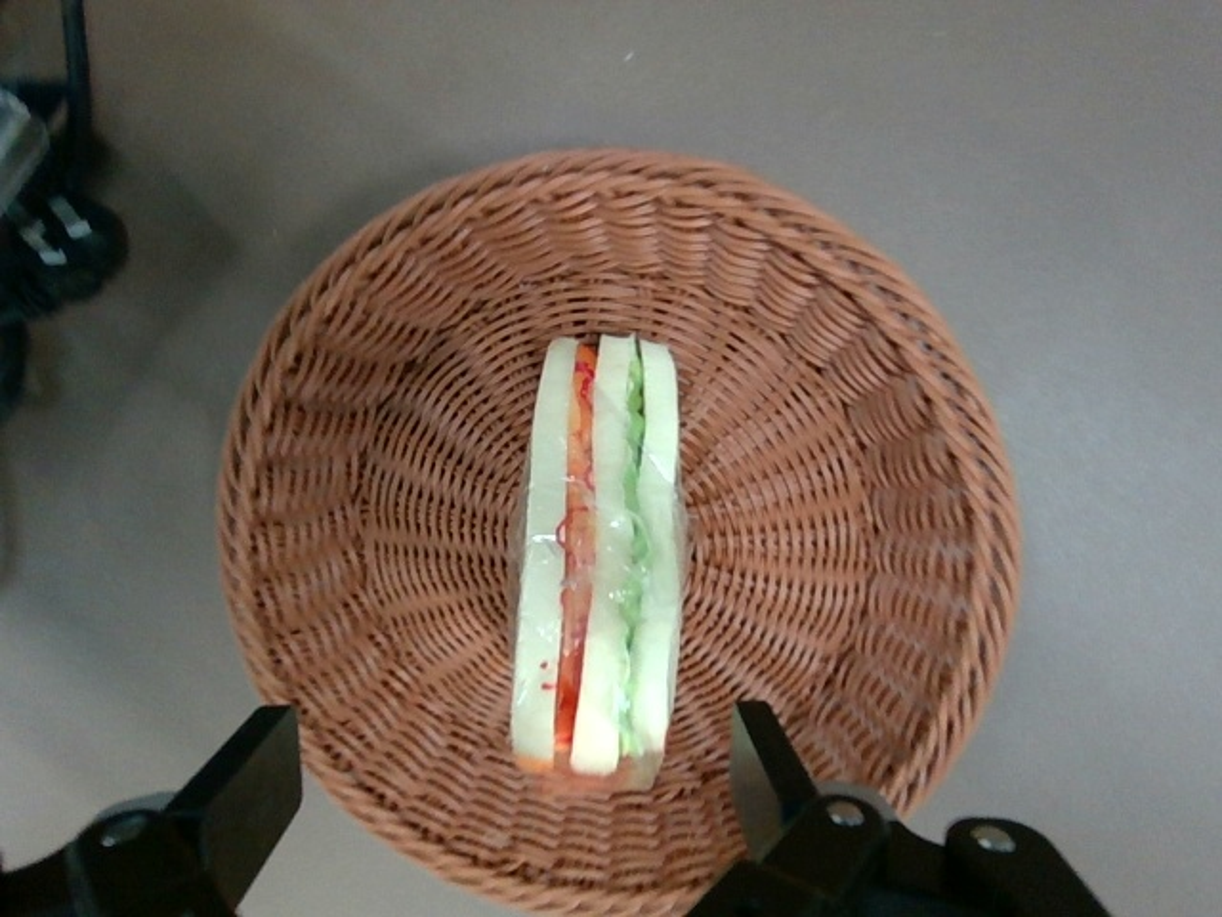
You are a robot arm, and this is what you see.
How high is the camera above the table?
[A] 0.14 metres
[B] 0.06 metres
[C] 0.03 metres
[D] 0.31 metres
[D]
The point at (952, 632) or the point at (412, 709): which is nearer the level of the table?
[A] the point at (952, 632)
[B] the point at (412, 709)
[B]
